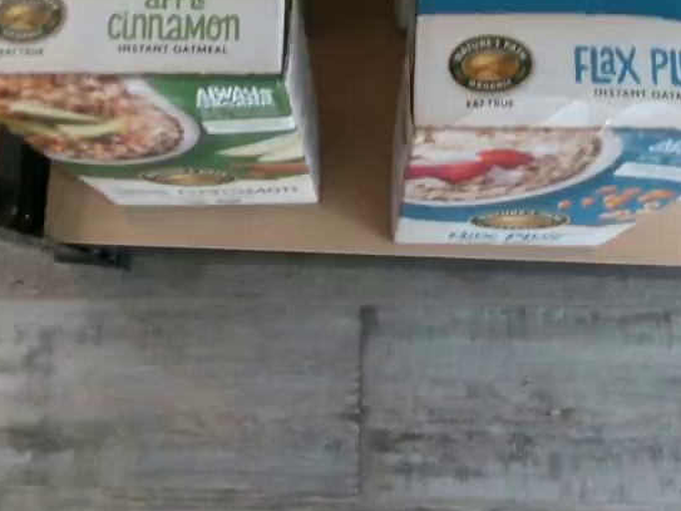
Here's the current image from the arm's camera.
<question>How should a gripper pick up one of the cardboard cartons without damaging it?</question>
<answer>Grip it gently by its opposite sides so that the thin cardboard isn't crushed.</answer>
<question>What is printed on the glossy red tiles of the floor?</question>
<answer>The floor is grey and wood-look, with no print.</answer>
<question>Compared with the bottom shelf located at <348, 212>, is the surface at <516, 94> farther from the camera?</question>
<answer>No</answer>
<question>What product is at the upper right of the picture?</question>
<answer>It is Nature's Path Flax Plus instant oatmeal in a box.</answer>
<question>Range to the surface at <277, 258>? Reply in plain English.</question>
<answer>The surface at <277, 258> sits about 55.3 centimetres away.</answer>
<question>For this image, determine the depth of the surface at <628, 347>. Reply in plain English.</question>
<answer>Around 53.3 centimetres.</answer>
